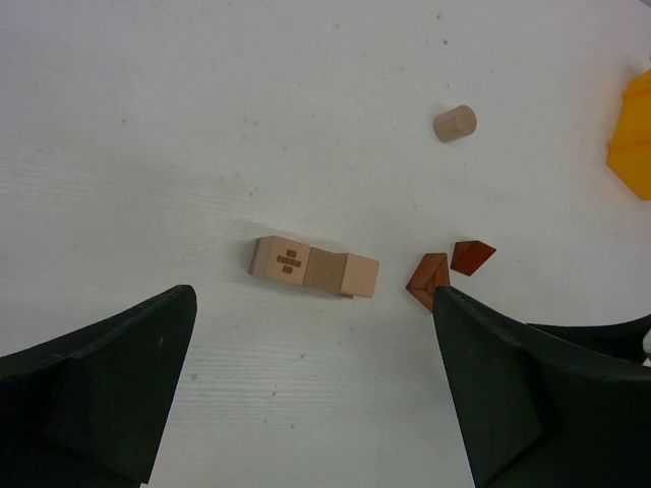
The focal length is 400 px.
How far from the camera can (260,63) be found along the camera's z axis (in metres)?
0.324

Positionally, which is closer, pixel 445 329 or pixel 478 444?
pixel 478 444

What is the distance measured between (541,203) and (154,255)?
1.436ft

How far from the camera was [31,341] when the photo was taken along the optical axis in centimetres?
24.7

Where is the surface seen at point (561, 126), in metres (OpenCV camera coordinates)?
(0.296, -0.155, 0.506)

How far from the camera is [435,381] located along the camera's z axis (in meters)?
0.393

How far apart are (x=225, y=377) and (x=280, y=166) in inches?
6.80

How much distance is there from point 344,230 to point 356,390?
0.470 ft

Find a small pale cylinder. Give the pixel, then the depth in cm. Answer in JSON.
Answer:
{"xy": [455, 123], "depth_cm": 38.4}

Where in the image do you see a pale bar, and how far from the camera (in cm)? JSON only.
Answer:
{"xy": [310, 266], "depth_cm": 28.9}

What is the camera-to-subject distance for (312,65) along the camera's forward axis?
1.134 feet

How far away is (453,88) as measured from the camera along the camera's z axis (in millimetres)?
421

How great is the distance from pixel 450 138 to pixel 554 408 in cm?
36.8

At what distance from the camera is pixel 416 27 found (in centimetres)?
40.1

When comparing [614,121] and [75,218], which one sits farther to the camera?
[614,121]

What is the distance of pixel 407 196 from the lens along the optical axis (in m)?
0.388

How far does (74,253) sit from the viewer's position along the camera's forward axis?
259mm

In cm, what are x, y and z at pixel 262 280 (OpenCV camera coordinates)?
(-5.5, 2.6, 31.7)

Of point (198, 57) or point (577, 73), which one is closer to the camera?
point (198, 57)
